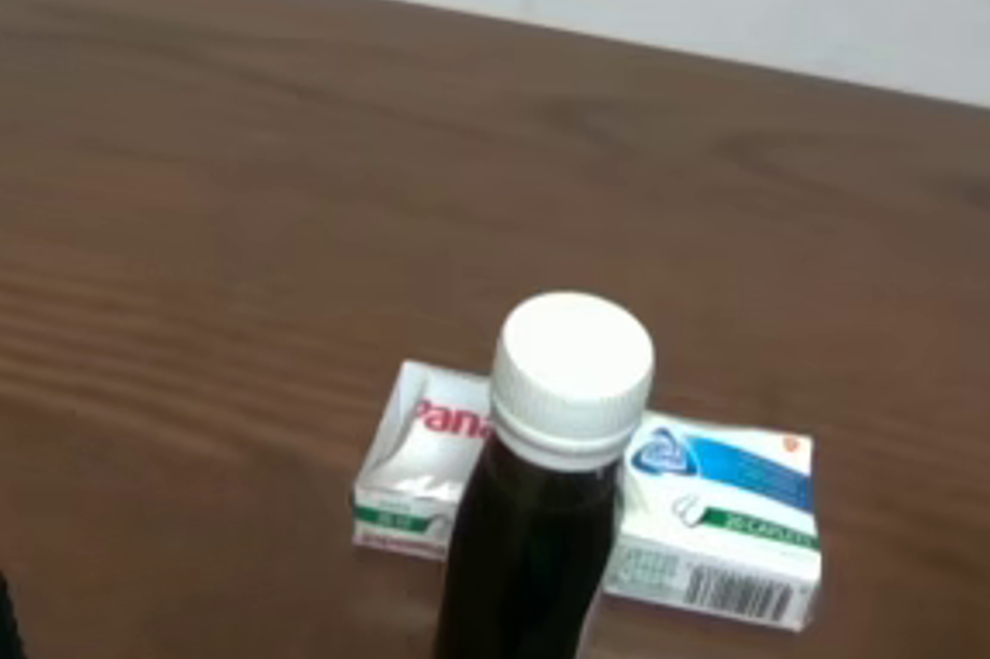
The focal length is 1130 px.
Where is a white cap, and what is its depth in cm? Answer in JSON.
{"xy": [574, 357], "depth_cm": 20.9}
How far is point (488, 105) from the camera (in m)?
0.533
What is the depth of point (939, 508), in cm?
34.5
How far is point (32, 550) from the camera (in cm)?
28.9
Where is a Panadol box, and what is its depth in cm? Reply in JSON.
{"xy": [719, 546], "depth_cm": 28.1}
